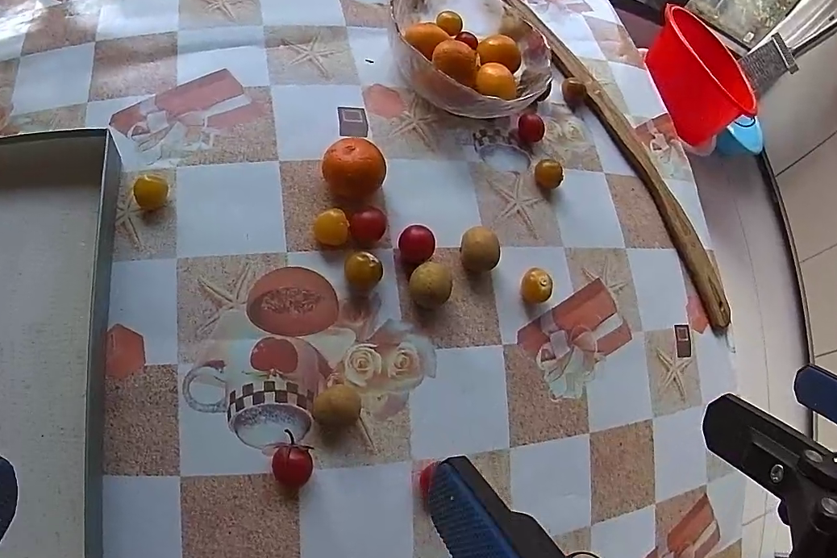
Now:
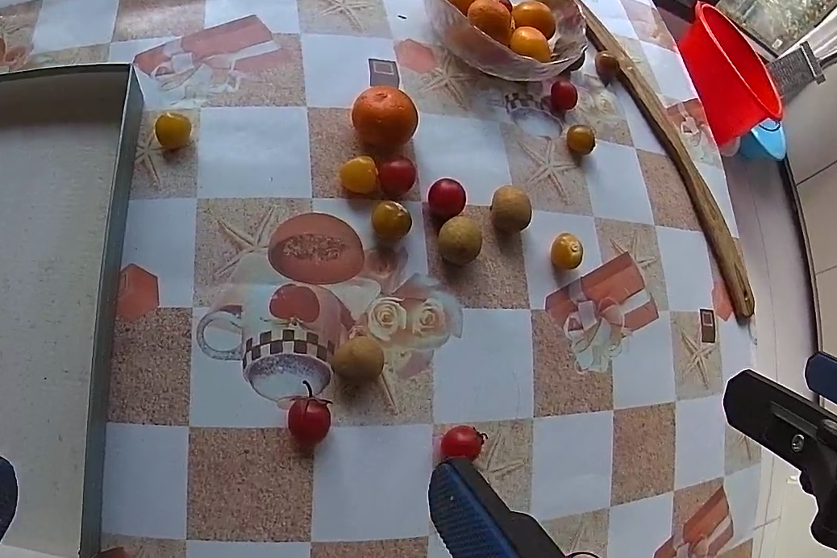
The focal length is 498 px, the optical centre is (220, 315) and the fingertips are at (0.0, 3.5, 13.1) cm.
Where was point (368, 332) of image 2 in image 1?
[345, 379]
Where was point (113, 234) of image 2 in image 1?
[98, 295]
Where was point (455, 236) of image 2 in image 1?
[426, 282]
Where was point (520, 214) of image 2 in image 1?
[489, 255]
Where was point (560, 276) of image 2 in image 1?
[531, 310]
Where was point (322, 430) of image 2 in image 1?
[305, 474]
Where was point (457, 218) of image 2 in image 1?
[427, 264]
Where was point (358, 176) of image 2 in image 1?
[330, 228]
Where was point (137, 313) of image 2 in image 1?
[125, 371]
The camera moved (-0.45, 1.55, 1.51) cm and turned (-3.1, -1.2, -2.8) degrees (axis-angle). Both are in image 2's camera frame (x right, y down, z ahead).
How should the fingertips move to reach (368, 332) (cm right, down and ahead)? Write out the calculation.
In image 1: (345, 379)
Lens distortion: too large to triangulate
Depth by eye ≈ 25.7 cm
Right of the camera ≈ 7.9 cm
Down from the camera ≈ 0.9 cm
Offset = (right, down, depth) - fingertips = (7.9, 0.9, 25.7) - (0.0, 3.5, 13.1) = (7.9, -2.6, 12.6) cm
Between the fingers? no
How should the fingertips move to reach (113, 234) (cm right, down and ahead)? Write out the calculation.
In image 1: (98, 295)
Lens distortion: too large to triangulate
Depth by eye ≈ 25.2 cm
Right of the camera = (x - centre x) * depth / focal length = (113 - 220) * 25.2 / 498 = -5.4 cm
Down from the camera = (y - centre y) * depth / focal length = (234 - 315) * 25.2 / 498 = -4.1 cm
Offset = (right, down, depth) - fingertips = (-5.4, -4.1, 25.2) - (0.0, 3.5, 13.1) = (-5.4, -7.6, 12.1) cm
Between the fingers? no
